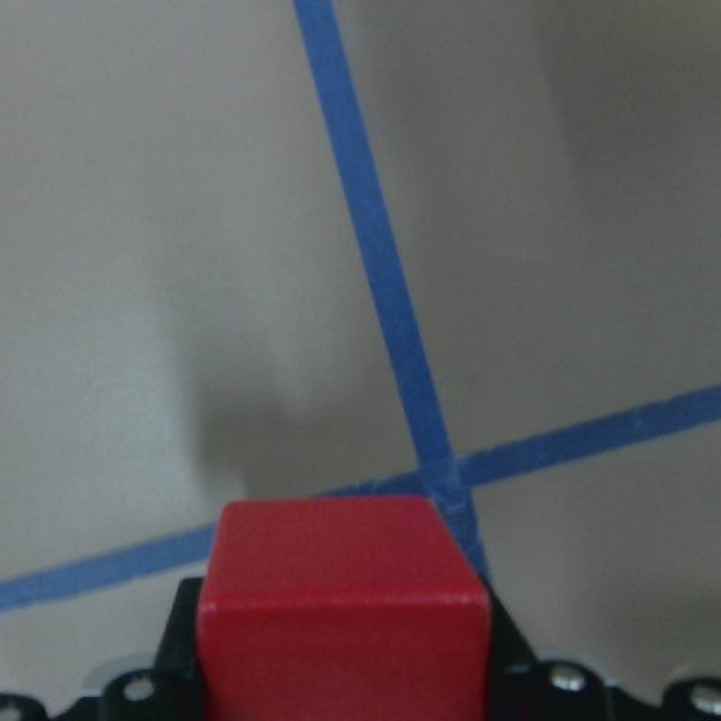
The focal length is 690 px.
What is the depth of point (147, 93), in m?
0.204
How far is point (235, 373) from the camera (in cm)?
21.2
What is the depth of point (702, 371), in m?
0.207
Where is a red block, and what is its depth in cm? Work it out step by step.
Location: (343, 607)
Edge pixels: (199, 609), (488, 609)
Apparent size = 488 - 199 = 289 px
Actual size ≈ 5.3 cm
Distance = focal length · actual size / apparent size = 690 · 5.3 / 289 = 12.7 cm
